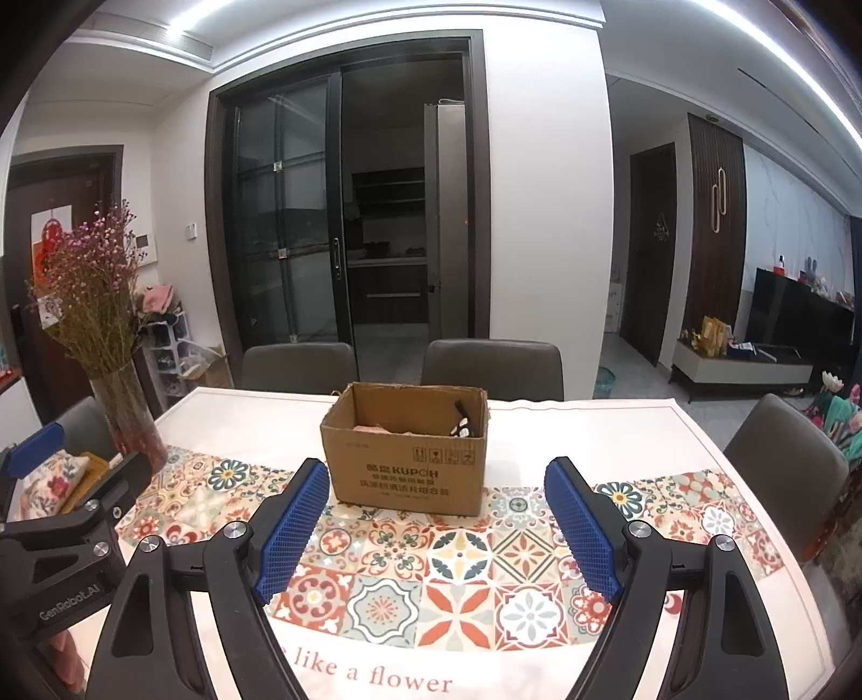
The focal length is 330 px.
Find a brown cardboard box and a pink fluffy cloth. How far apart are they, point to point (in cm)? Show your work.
Brown cardboard box: at (426, 470), depth ≈ 43.7 cm
Pink fluffy cloth: at (157, 300), depth ≈ 144.1 cm
Gap in the image plane ≈ 175.9 cm
Depth gap = 144.1 − 43.7 = 100.4 cm
Total distance = √(gap in the image plane² + depth gap²) = √(175.9² + 100.4²) = 202.5 cm
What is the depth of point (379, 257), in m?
3.41
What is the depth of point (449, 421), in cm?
56.5
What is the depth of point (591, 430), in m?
0.66
